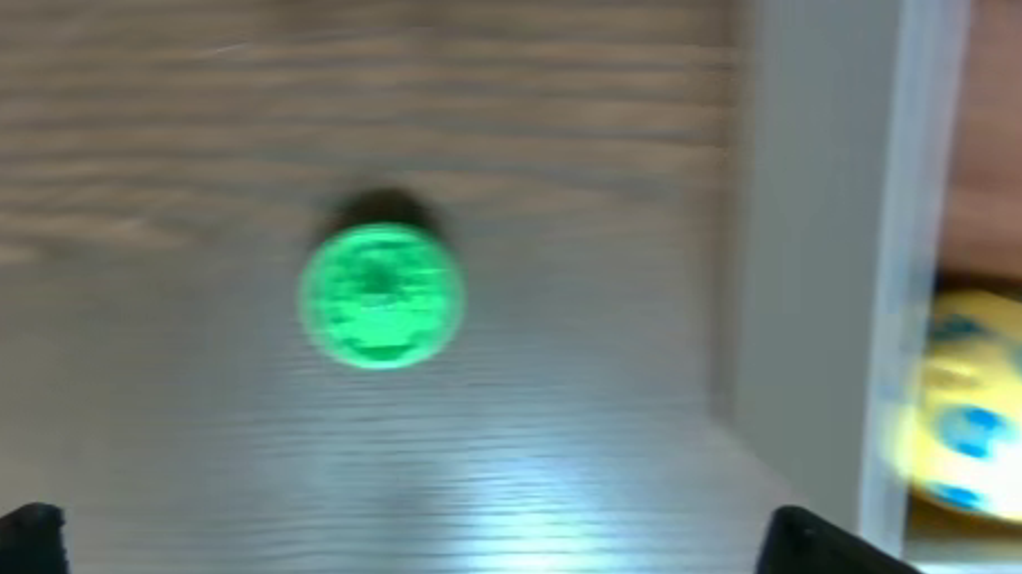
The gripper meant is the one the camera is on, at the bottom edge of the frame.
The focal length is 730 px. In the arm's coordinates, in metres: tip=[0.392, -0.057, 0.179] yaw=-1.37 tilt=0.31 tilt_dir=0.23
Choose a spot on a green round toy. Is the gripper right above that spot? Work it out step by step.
Green round toy: at (384, 297)
Where the gripper would land: (405, 318)
Offset right in the image: about -0.007 m
Offset up in the image: about 0.007 m
Image right, in the arm's axes = (cos(yaw), sin(yaw)) = (cos(-1.37), sin(-1.37)) = (0.199, -0.980)
Image up, in the arm's axes = (-sin(yaw), cos(yaw)) = (0.980, 0.199)
Move = offset right * image right + offset up * image up = -0.007 * (0.199, -0.980) + 0.007 * (0.980, 0.199) = (0.005, 0.008) m
New position = tip + move = (0.392, -0.057) + (0.005, 0.008) = (0.397, -0.049) m
Distance to move = sqrt(0.005^2 + 0.008^2) = 0.009 m
Lined up (within 0.02 m)? 0.009 < 0.02, so yes
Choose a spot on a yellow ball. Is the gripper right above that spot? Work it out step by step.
Yellow ball: at (1007, 424)
Where the gripper would land: (405, 318)
Offset right in the image: about 0.152 m
Offset up in the image: about -0.011 m
Image right, in the arm's axes = (cos(yaw), sin(yaw)) = (cos(-1.37), sin(-1.37)) = (0.199, -0.980)
Image up, in the arm's axes = (-sin(yaw), cos(yaw)) = (0.980, 0.199)
Move = offset right * image right + offset up * image up = 0.152 * (0.199, -0.980) + (-0.011) * (0.980, 0.199) = (0.019, -0.151) m
New position = tip + move = (0.392, -0.057) + (0.019, -0.151) = (0.411, -0.208) m
Distance to move = sqrt(0.019^2 + (-0.151)^2) = 0.152 m
Lined up (within 0.02 m)? 0.152 >= 0.02, so no
